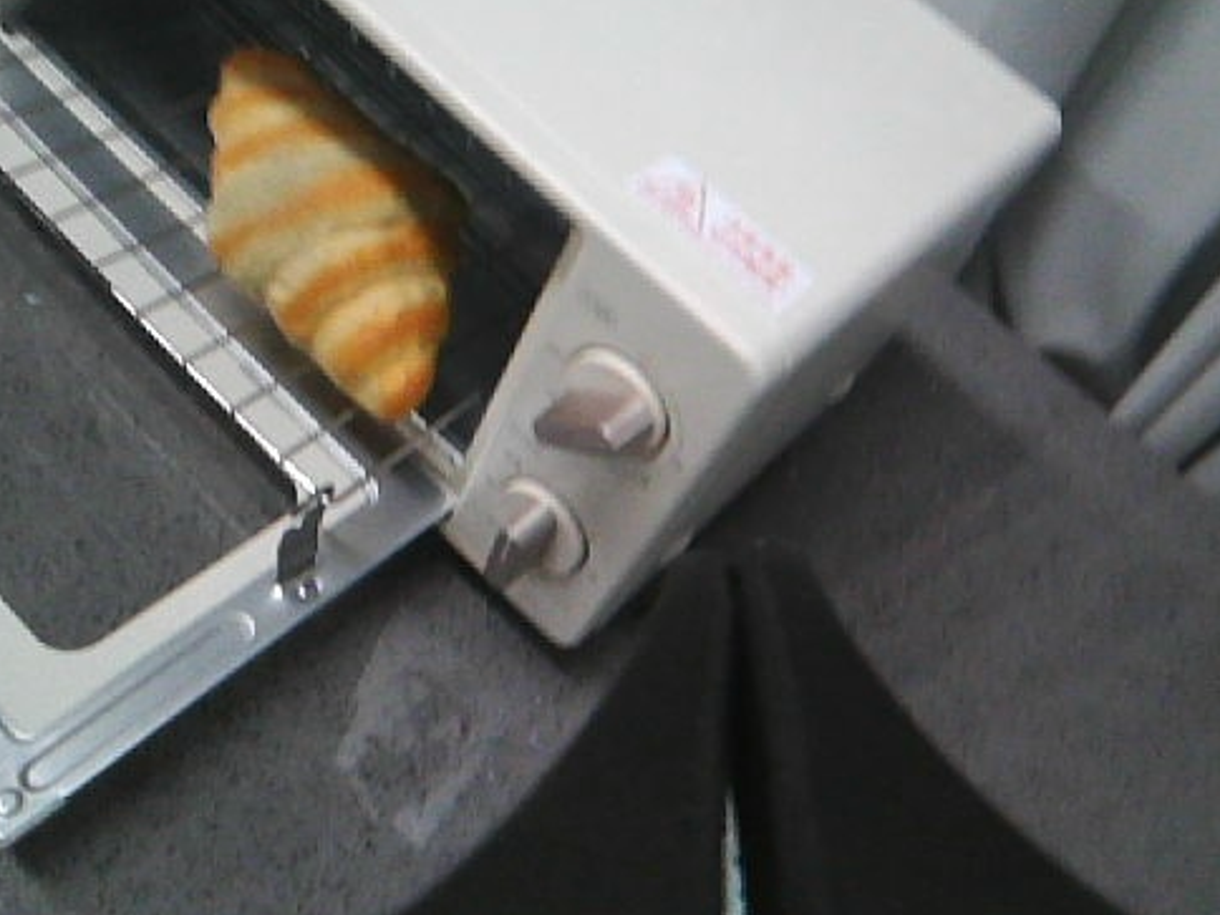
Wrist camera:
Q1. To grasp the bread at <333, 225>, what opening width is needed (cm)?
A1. 6.4 cm

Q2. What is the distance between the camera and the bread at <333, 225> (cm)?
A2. 39.1 cm

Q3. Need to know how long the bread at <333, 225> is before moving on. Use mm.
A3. 102 mm

